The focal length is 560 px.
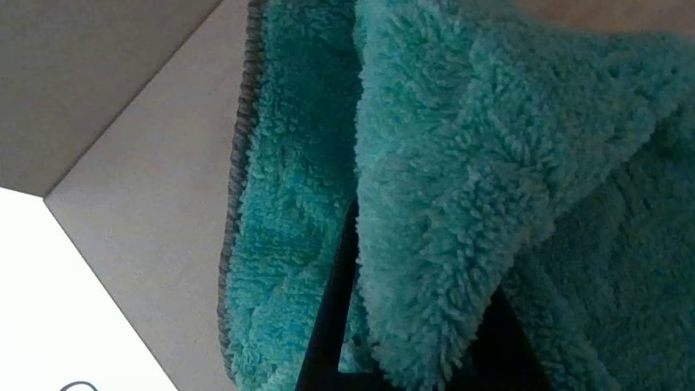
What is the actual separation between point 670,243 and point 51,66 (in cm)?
18.6

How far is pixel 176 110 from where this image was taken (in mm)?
195

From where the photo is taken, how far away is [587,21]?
15.8 cm

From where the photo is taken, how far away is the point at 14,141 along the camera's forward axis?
18.4 cm

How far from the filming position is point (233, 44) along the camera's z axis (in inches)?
7.58

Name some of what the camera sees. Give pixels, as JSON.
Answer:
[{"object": "green cloth", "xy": [488, 195]}]

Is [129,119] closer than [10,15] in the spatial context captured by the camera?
No

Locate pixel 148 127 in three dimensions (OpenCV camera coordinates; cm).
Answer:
(-6.9, -2.4, 19.7)

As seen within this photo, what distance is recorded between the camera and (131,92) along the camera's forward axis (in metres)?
0.202

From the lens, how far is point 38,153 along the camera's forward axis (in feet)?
0.636

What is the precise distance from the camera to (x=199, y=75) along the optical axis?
0.638ft

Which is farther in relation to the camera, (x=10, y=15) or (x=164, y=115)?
(x=164, y=115)

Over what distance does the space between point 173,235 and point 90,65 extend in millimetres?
61

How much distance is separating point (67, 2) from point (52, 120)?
0.142 feet

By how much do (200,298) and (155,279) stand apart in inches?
0.73

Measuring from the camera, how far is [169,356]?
18.0 cm

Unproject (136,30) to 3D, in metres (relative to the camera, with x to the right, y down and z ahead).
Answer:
(-0.069, -0.054, 0.187)

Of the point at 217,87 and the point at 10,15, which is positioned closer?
the point at 10,15
